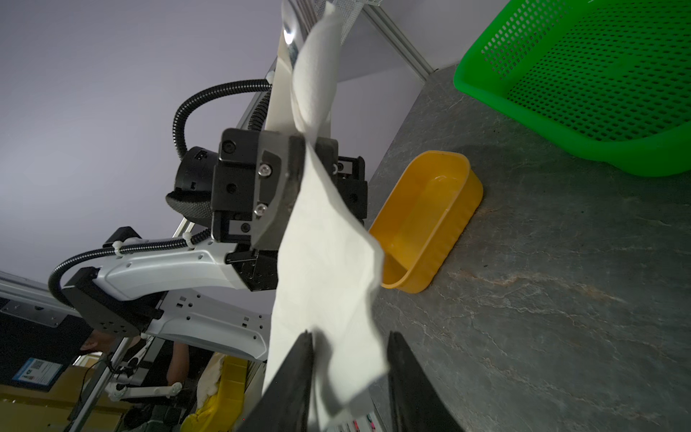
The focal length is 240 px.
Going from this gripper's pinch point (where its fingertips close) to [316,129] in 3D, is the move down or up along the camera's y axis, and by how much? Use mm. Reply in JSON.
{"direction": "up", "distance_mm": 79}

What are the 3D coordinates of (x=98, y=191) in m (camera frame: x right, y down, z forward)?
(-0.597, -0.036, 0.578)

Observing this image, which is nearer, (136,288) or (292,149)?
(292,149)

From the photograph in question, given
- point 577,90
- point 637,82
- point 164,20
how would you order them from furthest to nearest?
point 164,20 → point 577,90 → point 637,82

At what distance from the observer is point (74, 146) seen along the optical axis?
54.8cm

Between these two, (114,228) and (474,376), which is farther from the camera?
(114,228)

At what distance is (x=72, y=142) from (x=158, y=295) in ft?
1.512

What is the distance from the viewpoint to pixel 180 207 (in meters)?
0.214

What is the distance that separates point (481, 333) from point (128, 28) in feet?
2.873

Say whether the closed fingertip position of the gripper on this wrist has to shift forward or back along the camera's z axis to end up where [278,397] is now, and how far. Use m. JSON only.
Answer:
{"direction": "back", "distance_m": 0.034}

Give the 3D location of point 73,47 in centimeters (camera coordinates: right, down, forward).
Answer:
(-59.0, -31.9, 51.8)

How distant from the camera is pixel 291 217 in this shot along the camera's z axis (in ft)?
0.313

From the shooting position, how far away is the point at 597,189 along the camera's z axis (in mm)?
283

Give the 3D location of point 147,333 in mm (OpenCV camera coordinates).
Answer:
(-287, 167, 345)

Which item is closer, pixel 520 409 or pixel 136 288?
pixel 520 409

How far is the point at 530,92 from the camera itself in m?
0.417

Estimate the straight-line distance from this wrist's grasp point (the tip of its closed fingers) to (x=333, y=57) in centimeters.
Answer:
10.8

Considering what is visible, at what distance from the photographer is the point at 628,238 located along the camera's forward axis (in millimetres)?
244

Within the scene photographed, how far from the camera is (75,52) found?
0.520m

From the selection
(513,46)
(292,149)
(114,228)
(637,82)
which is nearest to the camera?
(292,149)

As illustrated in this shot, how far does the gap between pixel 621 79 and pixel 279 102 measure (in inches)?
16.99

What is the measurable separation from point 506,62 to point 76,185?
954mm

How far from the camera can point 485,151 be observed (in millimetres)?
445

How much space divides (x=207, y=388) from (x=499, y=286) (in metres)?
0.892

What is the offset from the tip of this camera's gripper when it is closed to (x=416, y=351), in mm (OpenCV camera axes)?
(104, 157, 280)

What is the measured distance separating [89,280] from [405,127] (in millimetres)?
724

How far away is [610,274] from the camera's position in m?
0.242
